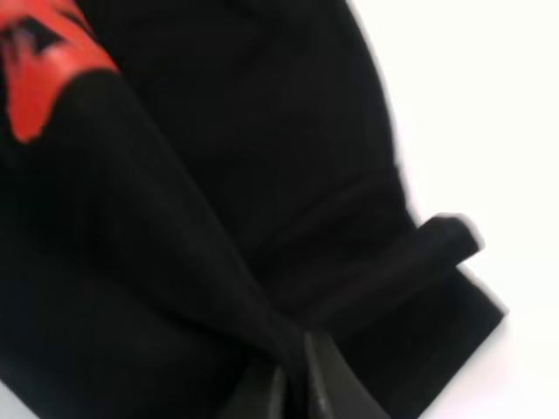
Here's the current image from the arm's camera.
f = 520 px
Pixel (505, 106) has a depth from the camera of 0.26 metres.
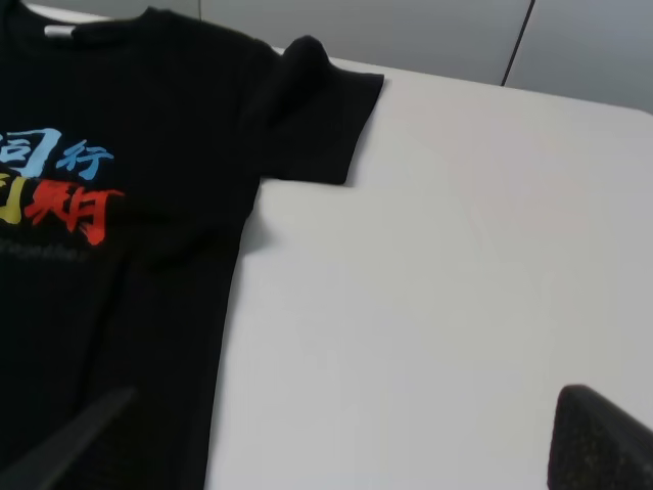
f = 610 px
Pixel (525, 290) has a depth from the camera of 0.48 metres.
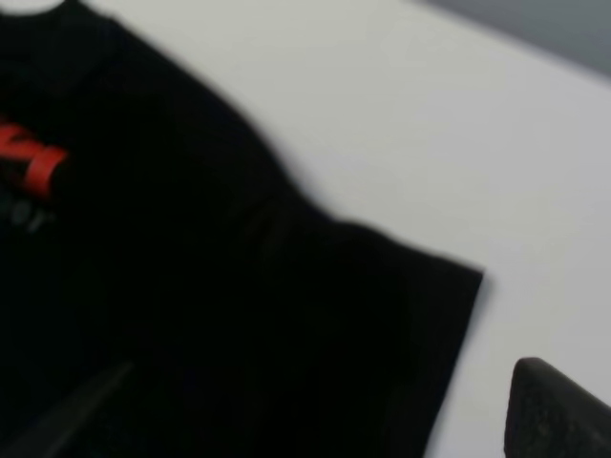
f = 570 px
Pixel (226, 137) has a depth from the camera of 0.26 metres.
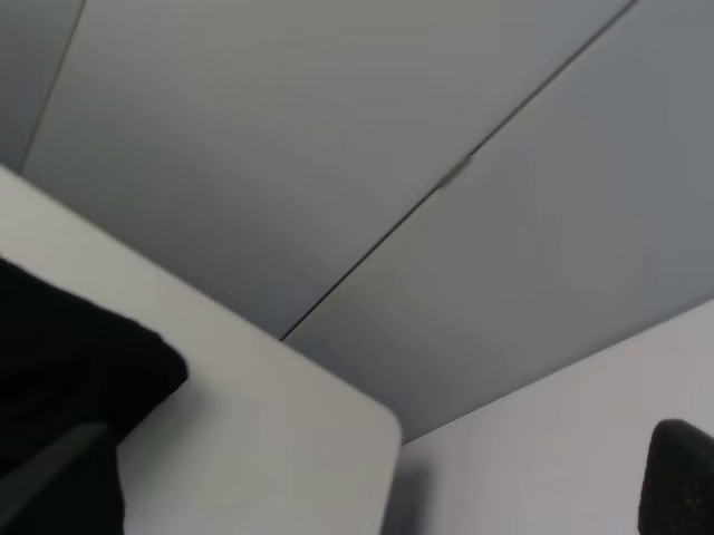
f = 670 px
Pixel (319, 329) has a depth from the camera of 0.87 metres.
